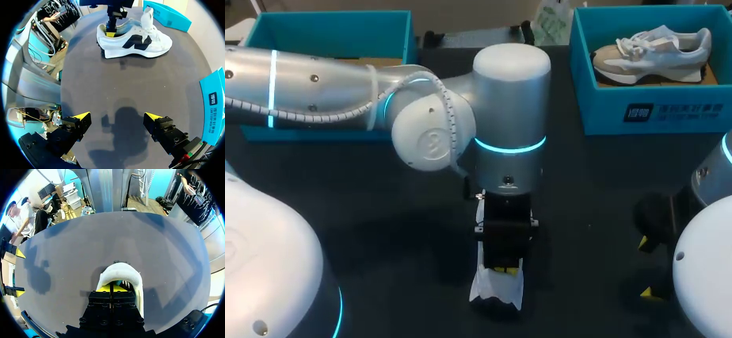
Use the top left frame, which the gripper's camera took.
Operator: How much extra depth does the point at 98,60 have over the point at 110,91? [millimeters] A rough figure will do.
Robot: 37
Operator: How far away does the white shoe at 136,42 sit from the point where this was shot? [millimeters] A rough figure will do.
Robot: 192
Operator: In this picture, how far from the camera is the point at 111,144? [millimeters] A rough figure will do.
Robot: 184
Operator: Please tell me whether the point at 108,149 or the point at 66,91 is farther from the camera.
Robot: point at 66,91
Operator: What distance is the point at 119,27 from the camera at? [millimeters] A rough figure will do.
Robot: 202
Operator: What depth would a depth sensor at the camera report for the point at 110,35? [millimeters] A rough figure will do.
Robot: 177
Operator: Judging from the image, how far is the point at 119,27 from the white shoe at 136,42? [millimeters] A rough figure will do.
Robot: 91
